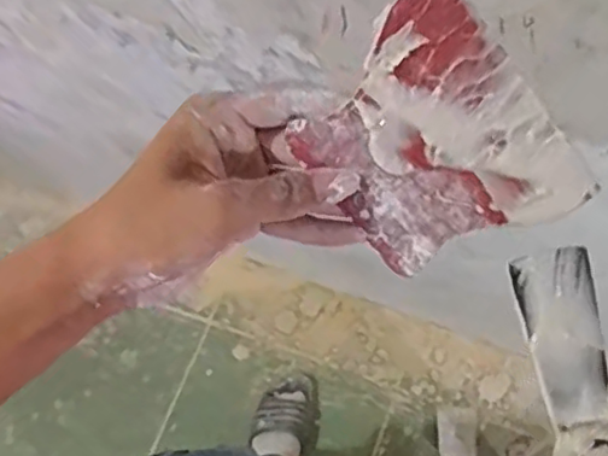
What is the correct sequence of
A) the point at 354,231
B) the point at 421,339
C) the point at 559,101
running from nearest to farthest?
1. the point at 354,231
2. the point at 559,101
3. the point at 421,339

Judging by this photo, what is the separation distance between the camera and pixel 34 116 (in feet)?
4.47

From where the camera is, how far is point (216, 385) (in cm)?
150.5

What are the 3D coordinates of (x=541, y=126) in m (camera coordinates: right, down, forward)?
(0.104, -0.045, 0.317)

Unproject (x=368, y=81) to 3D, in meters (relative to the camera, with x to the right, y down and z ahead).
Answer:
(0.028, -0.063, 0.324)

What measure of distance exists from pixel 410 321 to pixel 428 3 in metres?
1.24

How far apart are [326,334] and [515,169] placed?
1.20 meters

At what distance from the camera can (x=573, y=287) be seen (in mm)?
327

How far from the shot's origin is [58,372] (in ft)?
5.02

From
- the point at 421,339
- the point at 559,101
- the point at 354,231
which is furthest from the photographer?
the point at 421,339

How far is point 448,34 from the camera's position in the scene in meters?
0.31

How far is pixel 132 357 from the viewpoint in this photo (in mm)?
1532

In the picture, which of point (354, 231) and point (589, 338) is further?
point (354, 231)

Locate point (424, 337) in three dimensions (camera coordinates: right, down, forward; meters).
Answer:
(0.245, 0.222, 1.486)

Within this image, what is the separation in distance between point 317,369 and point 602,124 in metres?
0.95

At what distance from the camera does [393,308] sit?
149.8cm

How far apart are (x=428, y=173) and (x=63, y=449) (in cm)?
133.8

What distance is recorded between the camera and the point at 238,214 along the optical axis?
0.32 meters

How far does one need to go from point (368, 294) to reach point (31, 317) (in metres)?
1.20

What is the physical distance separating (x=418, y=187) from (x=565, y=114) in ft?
1.21

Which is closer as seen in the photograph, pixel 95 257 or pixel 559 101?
pixel 95 257

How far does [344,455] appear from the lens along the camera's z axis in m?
1.43

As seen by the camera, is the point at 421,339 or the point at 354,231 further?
the point at 421,339
